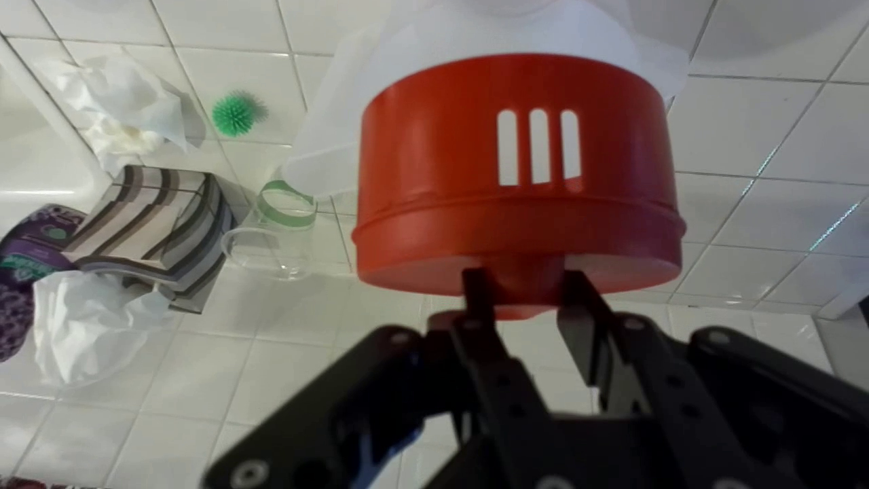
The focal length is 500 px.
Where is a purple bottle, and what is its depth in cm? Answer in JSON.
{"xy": [34, 243], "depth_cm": 64.0}
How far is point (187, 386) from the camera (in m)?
0.647
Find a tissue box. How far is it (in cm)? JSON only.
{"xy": [149, 235], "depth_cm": 53.3}
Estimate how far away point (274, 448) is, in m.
0.085
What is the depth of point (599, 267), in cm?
15.9
